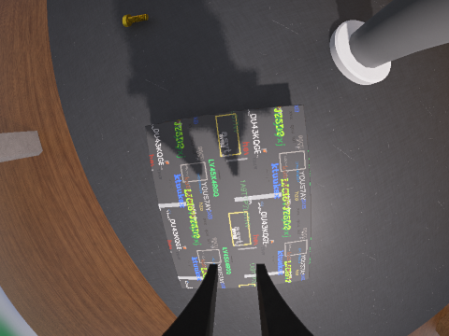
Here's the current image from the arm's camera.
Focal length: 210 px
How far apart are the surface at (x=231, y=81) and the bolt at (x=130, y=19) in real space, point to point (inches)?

6.8 inches.

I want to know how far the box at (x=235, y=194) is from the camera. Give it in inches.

8.1 inches.

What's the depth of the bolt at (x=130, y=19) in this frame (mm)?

217 millimetres.

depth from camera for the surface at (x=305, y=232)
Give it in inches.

8.1 inches.

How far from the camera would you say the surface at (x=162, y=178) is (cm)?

20.9 centimetres.

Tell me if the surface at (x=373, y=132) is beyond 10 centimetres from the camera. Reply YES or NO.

YES.

